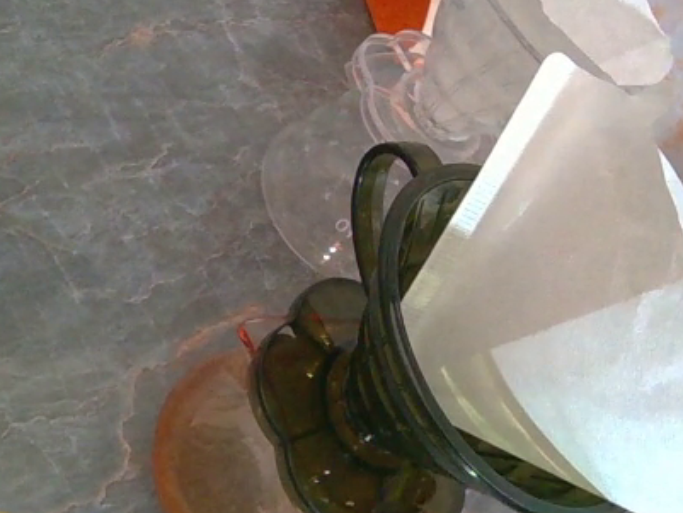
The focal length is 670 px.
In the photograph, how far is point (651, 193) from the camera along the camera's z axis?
0.569 feet

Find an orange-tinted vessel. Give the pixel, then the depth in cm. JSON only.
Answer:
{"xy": [205, 486], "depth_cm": 26.5}

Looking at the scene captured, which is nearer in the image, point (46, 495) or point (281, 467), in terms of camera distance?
point (281, 467)

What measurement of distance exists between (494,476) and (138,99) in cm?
28.3

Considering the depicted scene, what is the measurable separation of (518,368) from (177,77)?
0.29 m

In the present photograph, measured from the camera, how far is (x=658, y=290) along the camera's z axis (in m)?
0.16

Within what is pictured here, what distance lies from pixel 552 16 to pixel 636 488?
0.534 feet

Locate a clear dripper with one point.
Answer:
(486, 58)

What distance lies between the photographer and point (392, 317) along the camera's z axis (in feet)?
0.51

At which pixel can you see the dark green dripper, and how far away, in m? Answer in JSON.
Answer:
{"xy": [375, 401], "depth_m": 0.186}

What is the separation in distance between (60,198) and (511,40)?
0.670ft

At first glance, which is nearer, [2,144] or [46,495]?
[46,495]

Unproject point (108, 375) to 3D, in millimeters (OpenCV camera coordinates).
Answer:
(-98, 50, 279)

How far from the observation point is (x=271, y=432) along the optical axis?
20.7 cm

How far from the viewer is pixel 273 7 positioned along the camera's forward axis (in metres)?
0.46

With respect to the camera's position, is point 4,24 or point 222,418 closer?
point 222,418

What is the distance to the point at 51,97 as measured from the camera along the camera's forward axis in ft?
1.07

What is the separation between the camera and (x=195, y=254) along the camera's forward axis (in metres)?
0.33

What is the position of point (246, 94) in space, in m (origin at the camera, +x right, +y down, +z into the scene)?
(-0.057, -0.096, 0.405)

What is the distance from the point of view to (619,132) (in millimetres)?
179
